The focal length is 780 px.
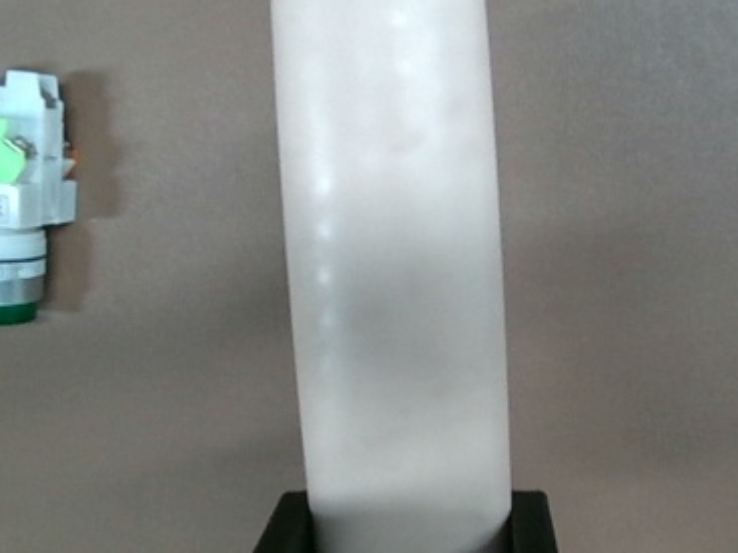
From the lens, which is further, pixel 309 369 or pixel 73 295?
pixel 73 295

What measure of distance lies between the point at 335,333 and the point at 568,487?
0.152 metres

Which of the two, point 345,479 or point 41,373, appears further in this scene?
point 41,373

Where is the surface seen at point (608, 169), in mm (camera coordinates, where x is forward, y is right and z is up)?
(235, 75, 34)

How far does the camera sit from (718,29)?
0.220m

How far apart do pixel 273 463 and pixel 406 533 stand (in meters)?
0.147

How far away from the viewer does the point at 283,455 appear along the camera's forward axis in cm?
28.0

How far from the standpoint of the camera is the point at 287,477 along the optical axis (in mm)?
281

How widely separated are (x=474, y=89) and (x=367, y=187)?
26 mm

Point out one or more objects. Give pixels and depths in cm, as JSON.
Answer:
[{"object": "beige hand brush", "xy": [396, 269], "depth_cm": 13.4}]

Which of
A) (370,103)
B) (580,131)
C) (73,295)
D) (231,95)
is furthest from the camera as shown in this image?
(73,295)

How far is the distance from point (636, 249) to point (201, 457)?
0.169m

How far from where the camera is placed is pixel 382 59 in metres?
0.129

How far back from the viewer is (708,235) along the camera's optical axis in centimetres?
23.1

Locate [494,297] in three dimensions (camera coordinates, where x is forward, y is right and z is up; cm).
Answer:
(14.2, 2.3, -0.4)

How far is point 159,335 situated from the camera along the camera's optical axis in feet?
0.931

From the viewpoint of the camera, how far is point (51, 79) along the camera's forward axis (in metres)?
0.271

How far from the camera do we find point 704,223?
0.757 feet
